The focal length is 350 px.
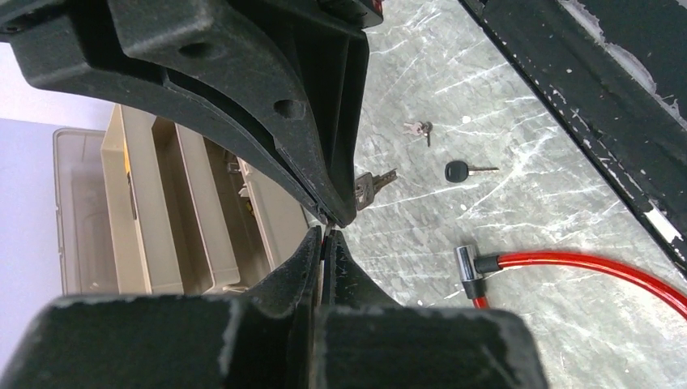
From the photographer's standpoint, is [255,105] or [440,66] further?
[440,66]

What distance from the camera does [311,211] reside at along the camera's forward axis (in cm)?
14.9

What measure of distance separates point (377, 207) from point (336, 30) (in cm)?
41.9

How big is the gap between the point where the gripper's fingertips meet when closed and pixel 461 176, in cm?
31.6

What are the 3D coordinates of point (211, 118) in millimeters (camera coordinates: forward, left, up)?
(100, 37, 22)

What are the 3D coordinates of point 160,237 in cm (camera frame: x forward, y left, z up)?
(52.5, 27.4, -6.2)

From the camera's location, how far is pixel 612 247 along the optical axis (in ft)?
1.064

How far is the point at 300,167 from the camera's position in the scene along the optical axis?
0.121 metres

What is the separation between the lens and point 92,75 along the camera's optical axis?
70 mm

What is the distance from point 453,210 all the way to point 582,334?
18.1 cm

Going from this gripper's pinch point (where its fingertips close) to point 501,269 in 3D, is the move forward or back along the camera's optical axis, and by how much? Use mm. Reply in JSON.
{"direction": "forward", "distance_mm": 233}

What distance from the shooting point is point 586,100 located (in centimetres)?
33.7

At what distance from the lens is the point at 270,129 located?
0.104 metres

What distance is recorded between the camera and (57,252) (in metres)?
0.635

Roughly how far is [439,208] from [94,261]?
0.604 metres

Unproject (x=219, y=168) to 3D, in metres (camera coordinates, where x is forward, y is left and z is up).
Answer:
(0.639, 0.224, 0.051)

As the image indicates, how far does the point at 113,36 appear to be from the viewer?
7.1cm

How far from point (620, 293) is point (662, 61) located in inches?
8.14

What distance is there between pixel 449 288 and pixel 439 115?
221 mm

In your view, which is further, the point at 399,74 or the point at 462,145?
the point at 399,74

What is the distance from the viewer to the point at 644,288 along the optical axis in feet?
0.998

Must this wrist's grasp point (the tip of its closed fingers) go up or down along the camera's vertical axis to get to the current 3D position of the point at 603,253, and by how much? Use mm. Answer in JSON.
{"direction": "down", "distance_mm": 36}

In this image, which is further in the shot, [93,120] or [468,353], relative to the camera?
[93,120]

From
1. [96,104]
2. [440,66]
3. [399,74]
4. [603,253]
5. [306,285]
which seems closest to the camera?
[306,285]

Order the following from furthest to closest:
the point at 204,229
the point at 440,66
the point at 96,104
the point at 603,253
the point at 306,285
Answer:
1. the point at 96,104
2. the point at 204,229
3. the point at 440,66
4. the point at 603,253
5. the point at 306,285

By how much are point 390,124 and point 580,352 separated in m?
0.347

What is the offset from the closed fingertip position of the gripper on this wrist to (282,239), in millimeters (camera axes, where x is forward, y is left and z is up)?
(407, 90, -50)
